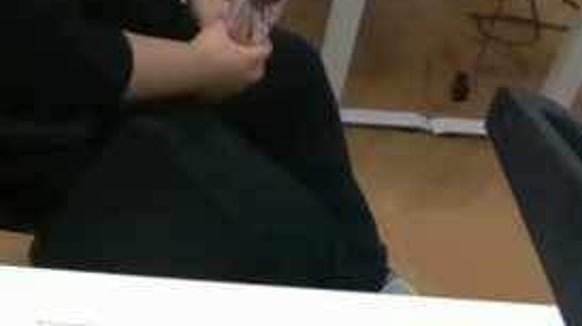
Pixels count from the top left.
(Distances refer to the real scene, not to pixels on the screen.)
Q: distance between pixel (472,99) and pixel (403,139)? 1.1ft
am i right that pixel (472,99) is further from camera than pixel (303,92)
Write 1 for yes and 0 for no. 1
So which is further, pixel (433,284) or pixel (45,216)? pixel (433,284)
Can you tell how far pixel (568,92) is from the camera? 6.2ft
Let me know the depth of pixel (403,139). 6.3ft
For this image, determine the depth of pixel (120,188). 2.3ft
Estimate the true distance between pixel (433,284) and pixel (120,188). 3.2ft
